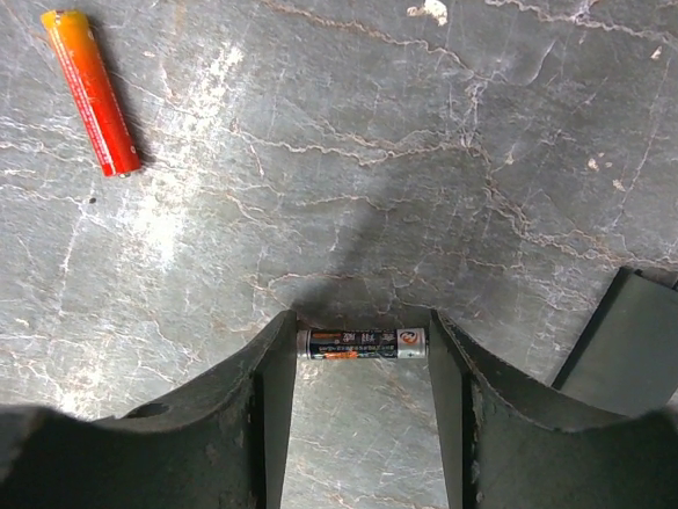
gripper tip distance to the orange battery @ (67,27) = 11.5 cm
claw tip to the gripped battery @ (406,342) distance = 1.6 cm
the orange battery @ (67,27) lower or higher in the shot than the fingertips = higher
